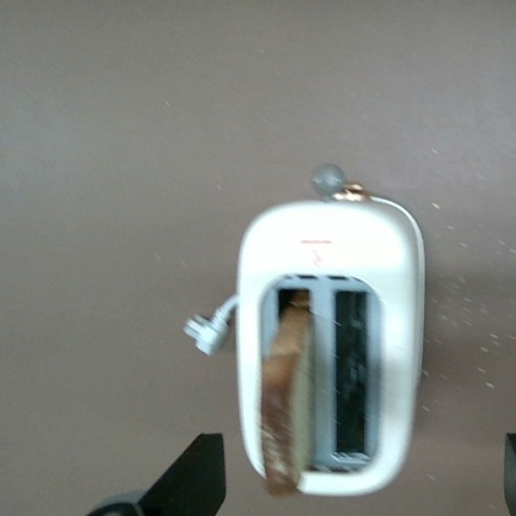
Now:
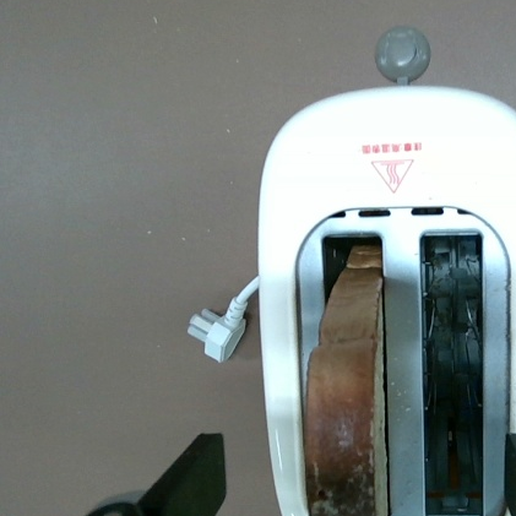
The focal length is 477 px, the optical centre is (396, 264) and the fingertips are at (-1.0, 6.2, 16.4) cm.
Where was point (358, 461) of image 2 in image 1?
[282, 413]
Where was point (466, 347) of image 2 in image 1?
[358, 356]
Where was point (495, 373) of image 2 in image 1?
[375, 372]
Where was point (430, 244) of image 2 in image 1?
[339, 296]
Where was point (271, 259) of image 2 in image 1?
[245, 299]
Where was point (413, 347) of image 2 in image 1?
[328, 355]
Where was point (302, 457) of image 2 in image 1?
[261, 418]
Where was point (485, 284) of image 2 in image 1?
[370, 321]
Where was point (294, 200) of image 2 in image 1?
[261, 266]
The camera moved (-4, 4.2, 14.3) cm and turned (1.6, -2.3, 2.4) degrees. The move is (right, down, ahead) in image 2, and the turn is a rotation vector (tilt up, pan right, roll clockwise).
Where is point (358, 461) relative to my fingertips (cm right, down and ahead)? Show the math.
Same point in image 1: (282, 413)
Lens distortion: small
Without the rotation = (282, 413) rotated by (-1.6, 2.3, -2.4) degrees = (308, 431)
Disparity in x = 308 - 358 = -50 px
Pixels from centre = 308 - 396 = -88 px
Depth = (focal length * move right - pixels from centre * move ahead) / disparity = (477 * (-4) - (-88) * 14.3) / (-50) = (-1908 - (-1258.4)) / (-50) = -649.6 / (-50) = 13.0 cm
Right of the camera = (x - centre x) * depth / focal length = (358 - 396) * 13.0 / 477 = -1.0 cm
Down from the camera = (y - centre y) * depth / focal length = (461 - 264) * 13.0 / 477 = 5.4 cm
From the fingertips = (right, down, depth) - fingertips = (-1.0, 5.4, 13.0) - (-1.0, 6.2, 16.4) = (0.0, -0.8, -3.4) cm
Between the fingers? maybe
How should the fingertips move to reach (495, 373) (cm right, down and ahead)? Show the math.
Same point in image 1: (375, 372)
Lens distortion: small
Without the rotation = (375, 372) rotated by (-1.6, 2.3, -2.4) degrees = (399, 386)
Disparity in x = 399 - 495 = -96 px
Pixels from centre = 399 - 396 = 3 px
Depth = (focal length * move right - pixels from centre * move ahead) / disparity = (477 * (-4) - 3 * 14.3) / (-96) = (-1908 - 42.9) / (-96) = -1950.9 / (-96) = 20.3 cm
Right of the camera = (x - centre x) * depth / focal length = (495 - 396) * 20.3 / 477 = 4.2 cm
Down from the camera = (y - centre y) * depth / focal length = (373 - 264) * 20.3 / 477 = 4.6 cm
From the fingertips = (right, down, depth) - fingertips = (4.2, 4.6, 20.3) - (-1.0, 6.2, 16.4) = (5.2, -1.6, 3.9) cm
Between the fingers? no
